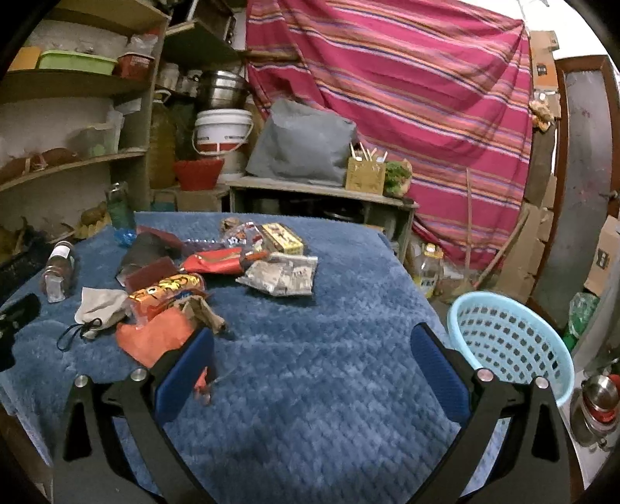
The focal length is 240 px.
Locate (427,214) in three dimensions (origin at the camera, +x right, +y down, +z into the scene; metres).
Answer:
(0.682, -0.236, 1.273)

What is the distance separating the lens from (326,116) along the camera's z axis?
86.4cm

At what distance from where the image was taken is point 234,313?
0.26 m

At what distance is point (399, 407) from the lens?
157mm

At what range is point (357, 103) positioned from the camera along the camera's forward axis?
1048mm

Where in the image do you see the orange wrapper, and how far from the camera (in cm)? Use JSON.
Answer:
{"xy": [155, 337], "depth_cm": 16.6}

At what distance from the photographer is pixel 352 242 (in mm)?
487

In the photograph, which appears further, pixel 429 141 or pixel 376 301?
pixel 429 141

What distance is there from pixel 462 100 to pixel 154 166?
1640 millimetres

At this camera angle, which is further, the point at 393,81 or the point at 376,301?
the point at 393,81

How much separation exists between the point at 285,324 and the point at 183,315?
0.357 feet

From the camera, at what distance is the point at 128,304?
197 mm

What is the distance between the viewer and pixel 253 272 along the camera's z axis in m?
0.32

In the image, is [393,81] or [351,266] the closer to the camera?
[351,266]

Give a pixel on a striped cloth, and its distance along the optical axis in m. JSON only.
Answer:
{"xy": [388, 97], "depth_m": 1.015}

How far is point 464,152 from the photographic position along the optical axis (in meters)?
1.11

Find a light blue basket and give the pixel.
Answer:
(512, 345)

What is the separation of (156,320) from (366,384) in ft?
0.64

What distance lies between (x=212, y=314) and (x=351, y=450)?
0.17 m

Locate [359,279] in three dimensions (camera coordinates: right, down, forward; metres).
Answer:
(0.071, 0.037, 0.351)
